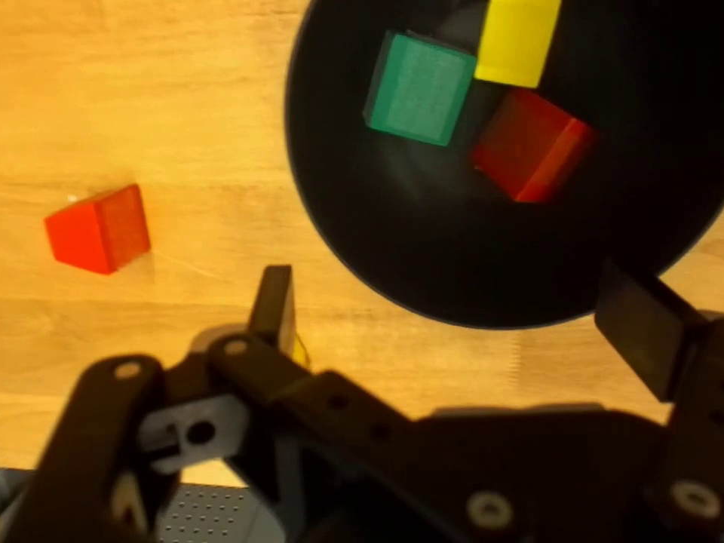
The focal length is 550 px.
Q1. How far would I have to move to get from the yellow block at pixel column 517, row 41 to point column 312, row 430 in a straight line (millimetres)? Roughly is fine.
A1. About 201 mm.

Q2. i need the depth for the green block at pixel column 421, row 94
Answer in millimetres. Roughly is fine.
A2. About 241 mm.

Q3. So how far away from us is the red block at pixel column 528, row 147 in this picture (millimetres)? Roughly is fine.
A3. About 246 mm.

Q4. farther from camera: point column 499, row 196 or the yellow block at pixel column 517, row 41?
A4. Point column 499, row 196.

Q5. Let me know whether point column 521, row 451 is farther from the camera than 200 mm. True or false?
A5. False.

Q6. I'd like to know which is nearer the camera: point column 108, row 99 or point column 566, row 34.
A6. Point column 566, row 34.

Q7. What distance is the black bowl at pixel column 491, row 278 from the camera at (millimetres)? Roughly is fine.
A7. About 252 mm.

